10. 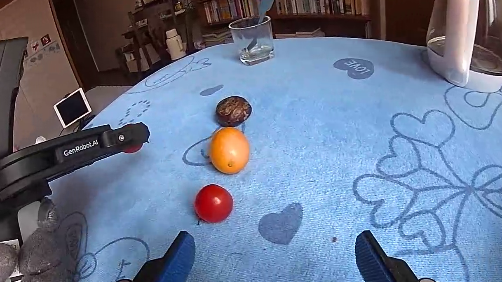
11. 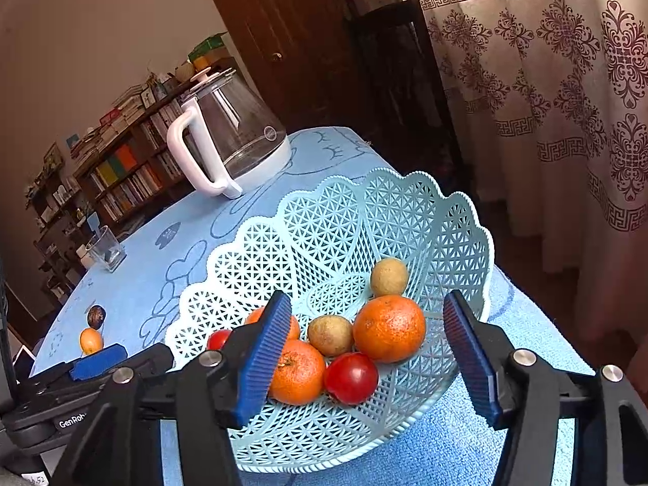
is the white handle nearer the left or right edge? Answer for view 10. Right
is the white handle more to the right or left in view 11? Left
